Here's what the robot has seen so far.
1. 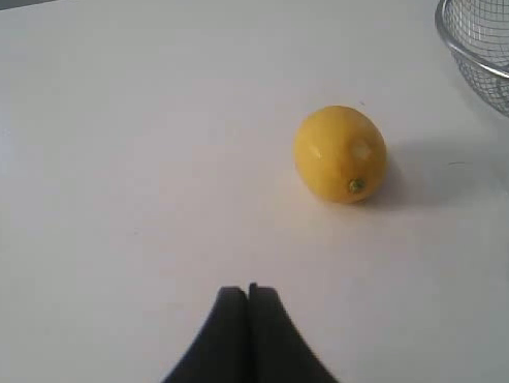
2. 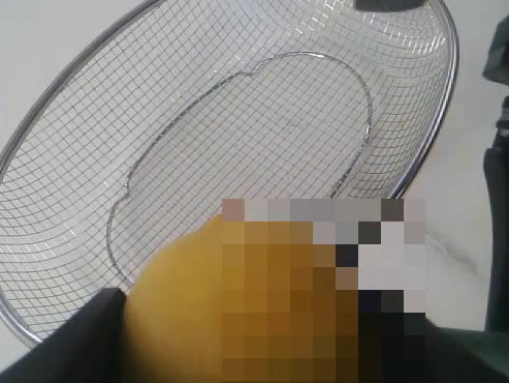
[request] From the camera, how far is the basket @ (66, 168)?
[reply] 325mm
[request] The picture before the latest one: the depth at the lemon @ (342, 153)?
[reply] 284mm
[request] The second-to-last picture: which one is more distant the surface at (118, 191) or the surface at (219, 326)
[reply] the surface at (118, 191)
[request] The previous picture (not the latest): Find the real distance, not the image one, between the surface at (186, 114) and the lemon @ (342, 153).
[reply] 174mm
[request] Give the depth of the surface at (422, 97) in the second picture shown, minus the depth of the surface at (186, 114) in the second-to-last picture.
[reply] -116mm
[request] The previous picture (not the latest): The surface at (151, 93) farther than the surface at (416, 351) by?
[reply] 205mm
